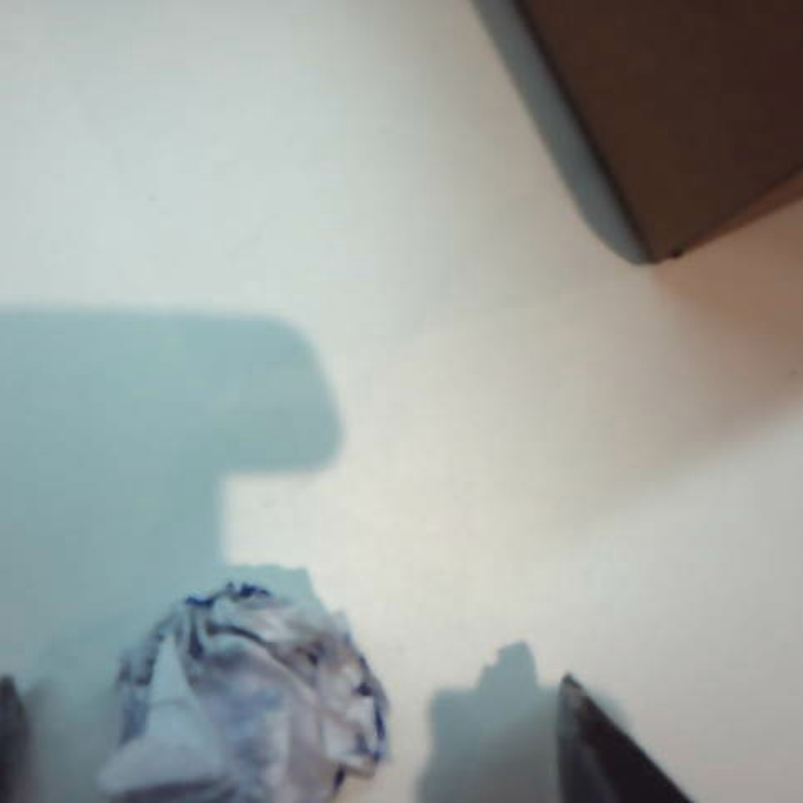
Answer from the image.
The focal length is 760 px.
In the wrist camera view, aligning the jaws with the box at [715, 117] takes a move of 5.3 cm right and 6.4 cm up.
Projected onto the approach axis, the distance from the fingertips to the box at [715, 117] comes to 3.7 cm.
